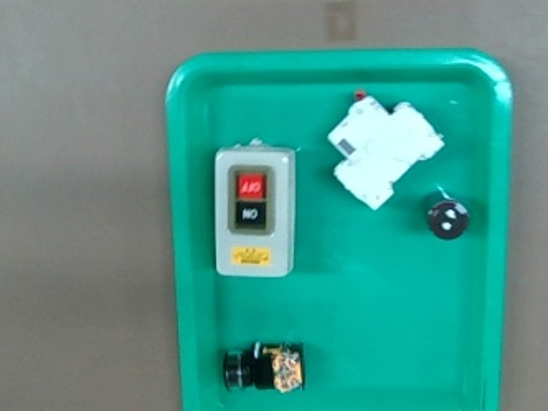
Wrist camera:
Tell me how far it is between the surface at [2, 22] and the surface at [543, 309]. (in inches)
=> Straight line: 20.0 inches.
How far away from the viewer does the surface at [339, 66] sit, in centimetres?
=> Roughly 48.7 centimetres.
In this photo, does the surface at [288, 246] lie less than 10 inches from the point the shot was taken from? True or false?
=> false
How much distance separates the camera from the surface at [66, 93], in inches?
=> Somewhere near 21.5 inches.
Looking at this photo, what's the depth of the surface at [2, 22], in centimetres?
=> Around 54.3 centimetres.
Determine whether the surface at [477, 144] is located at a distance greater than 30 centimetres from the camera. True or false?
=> true
